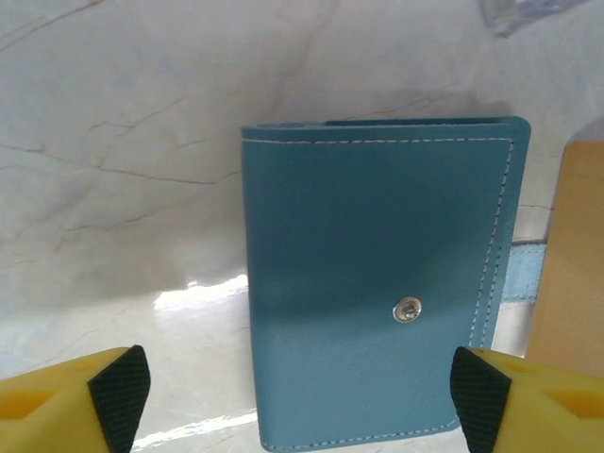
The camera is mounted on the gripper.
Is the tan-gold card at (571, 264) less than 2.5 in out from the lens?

Nope.

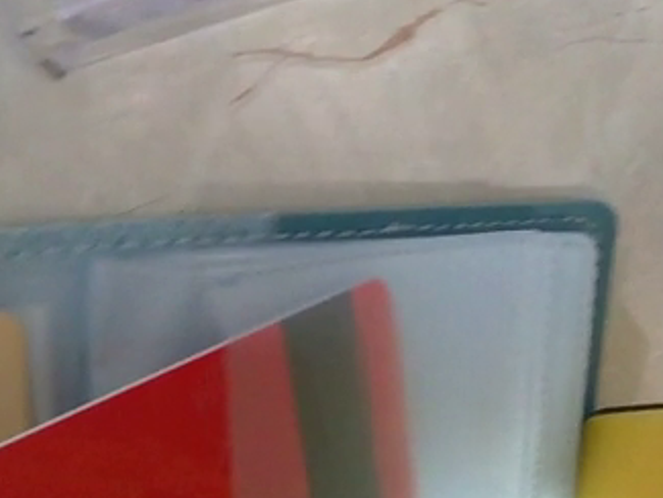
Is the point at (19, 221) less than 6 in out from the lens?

Yep.

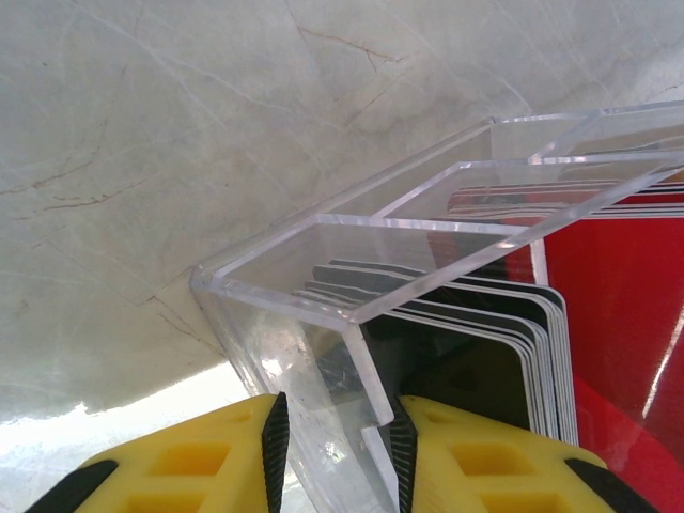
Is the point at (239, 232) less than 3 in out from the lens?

Nope.

